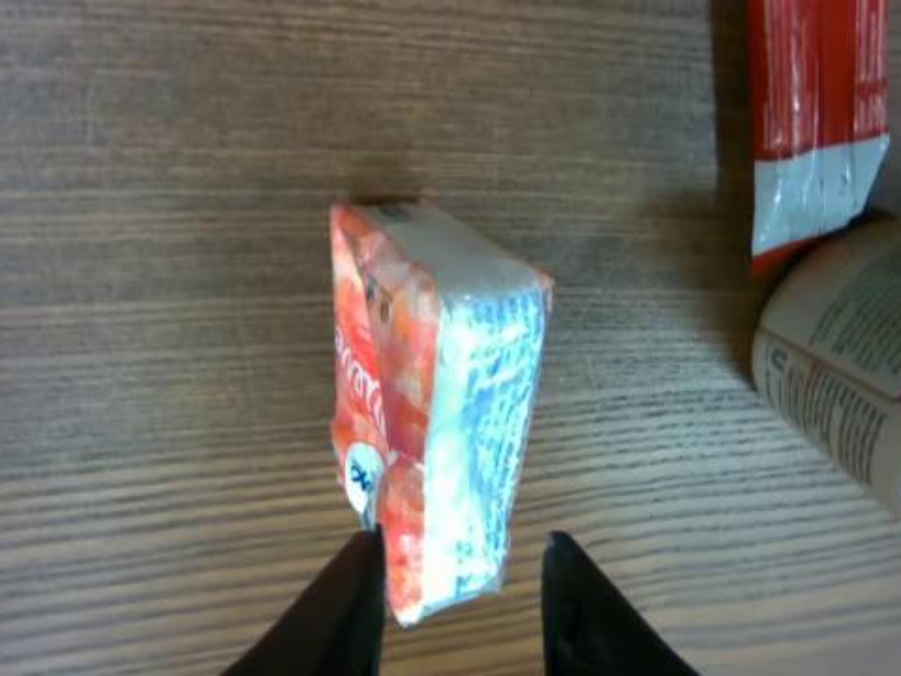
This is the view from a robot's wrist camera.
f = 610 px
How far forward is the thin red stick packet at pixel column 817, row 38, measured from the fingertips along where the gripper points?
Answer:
7.2 centimetres
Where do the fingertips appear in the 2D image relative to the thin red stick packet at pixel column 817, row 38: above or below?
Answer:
below
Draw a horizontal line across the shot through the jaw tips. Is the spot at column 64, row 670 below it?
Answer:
yes
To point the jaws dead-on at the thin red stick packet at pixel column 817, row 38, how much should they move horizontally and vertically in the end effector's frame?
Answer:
7.5 centimetres to the right, 7.6 centimetres up
